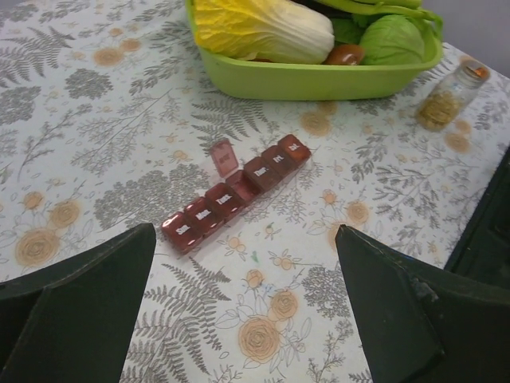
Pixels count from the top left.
Work out how far left or right the lime-green tray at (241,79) is from the claw. (Unit: m) Answer in a sentence.
Lining my fingers up with the lime-green tray takes a sideways move of 0.009 meters left.
Depth to the lime-green tray, please. (Unit: m) Answer in a sentence.
In this image, the depth of the lime-green tray is roughly 0.392 meters.
